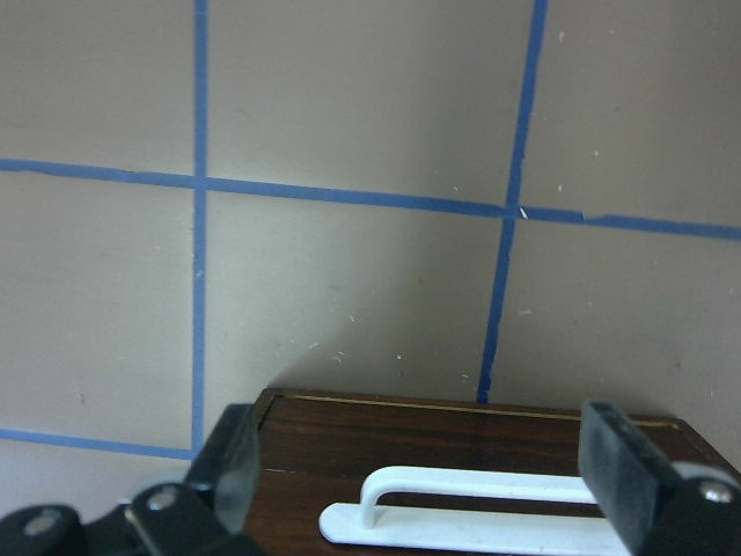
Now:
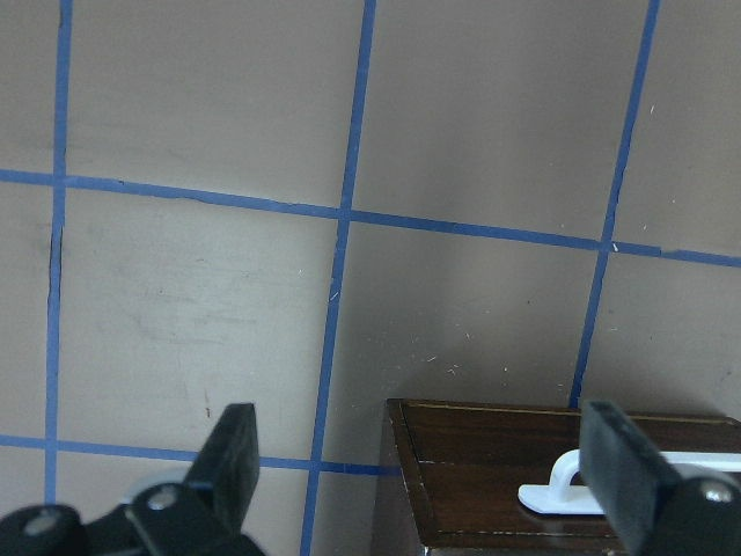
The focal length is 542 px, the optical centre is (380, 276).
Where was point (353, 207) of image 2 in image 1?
[208, 175]
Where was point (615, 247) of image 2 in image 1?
[523, 213]
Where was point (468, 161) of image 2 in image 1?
[335, 115]
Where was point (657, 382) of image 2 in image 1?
[585, 374]
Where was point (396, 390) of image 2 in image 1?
[276, 380]
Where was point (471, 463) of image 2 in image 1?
[302, 472]
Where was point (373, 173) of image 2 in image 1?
[227, 134]
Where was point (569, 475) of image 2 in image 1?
[373, 497]
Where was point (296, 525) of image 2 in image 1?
hidden
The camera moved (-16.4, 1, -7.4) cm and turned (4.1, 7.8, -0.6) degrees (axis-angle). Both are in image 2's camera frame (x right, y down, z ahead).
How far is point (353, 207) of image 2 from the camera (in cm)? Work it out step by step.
In image 1: (208, 175)
Lens distortion: small
Corrected for the turn = (208, 175) rotated by (-4.1, -7.8, 0.6) degrees = (126, 208)
Disparity in x = 126 - 353 = -227 px
Pixels from centre = 126 - 380 = -254 px
Depth = (focal length · move right - pixels from centre · move ahead) / disparity = (542 · (-16.4) - (-254) · (-7.4)) / (-227) = (-8888.8 - 1879.6) / (-227) = -10768.4 / (-227) = 47.4 cm
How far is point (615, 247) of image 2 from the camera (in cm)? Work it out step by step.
In image 1: (523, 213)
Lens distortion: small
Corrected for the turn = (523, 213) rotated by (-4.1, -7.8, 0.6) degrees = (446, 254)
Disparity in x = 446 - 615 = -169 px
Pixels from centre = 446 - 380 = 66 px
Depth = (focal length · move right - pixels from centre · move ahead) / disparity = (542 · (-16.4) - 66 · (-7.4)) / (-169) = (-8888.8 - (-488.4)) / (-169) = -8400.4 / (-169) = 49.7 cm
